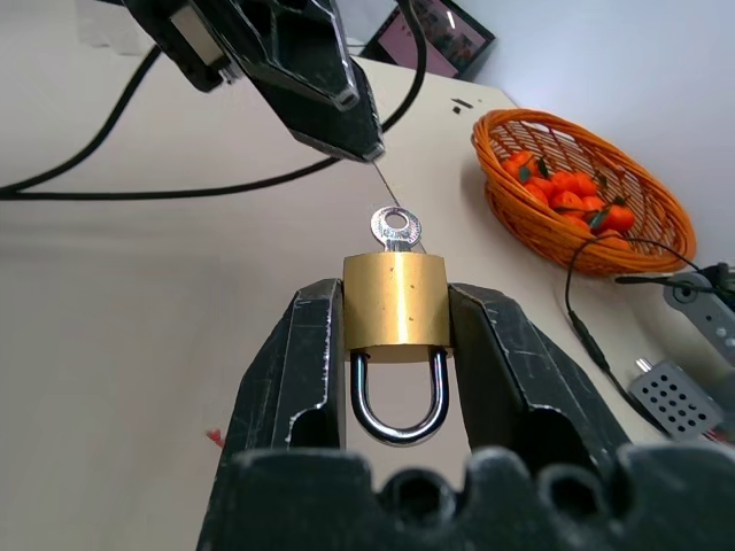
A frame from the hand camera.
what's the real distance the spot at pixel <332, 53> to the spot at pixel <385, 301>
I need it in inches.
2.2 inches
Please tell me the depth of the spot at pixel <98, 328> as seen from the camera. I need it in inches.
10.4 inches
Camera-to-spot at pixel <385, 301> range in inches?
3.8 inches
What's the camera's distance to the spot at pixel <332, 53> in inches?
3.9 inches
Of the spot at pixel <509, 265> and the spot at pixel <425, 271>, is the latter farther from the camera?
no
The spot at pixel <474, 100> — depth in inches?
30.2 inches
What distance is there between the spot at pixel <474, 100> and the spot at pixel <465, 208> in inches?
13.6 inches
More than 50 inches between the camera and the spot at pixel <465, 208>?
no
